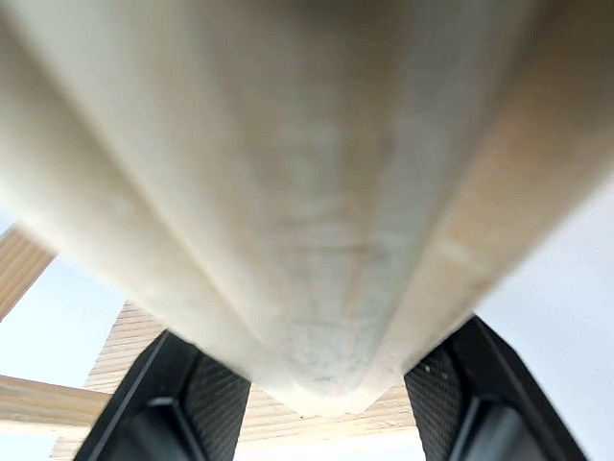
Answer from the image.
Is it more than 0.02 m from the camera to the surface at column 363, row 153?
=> Yes
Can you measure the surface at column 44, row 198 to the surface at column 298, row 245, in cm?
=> Looks like 4.3 cm.
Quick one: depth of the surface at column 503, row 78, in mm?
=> Somewhere near 45 mm.
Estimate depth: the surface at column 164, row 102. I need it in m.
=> The depth is 0.046 m.
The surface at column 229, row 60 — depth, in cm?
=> The surface at column 229, row 60 sits about 4.6 cm away.
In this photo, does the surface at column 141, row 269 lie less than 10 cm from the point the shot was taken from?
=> Yes
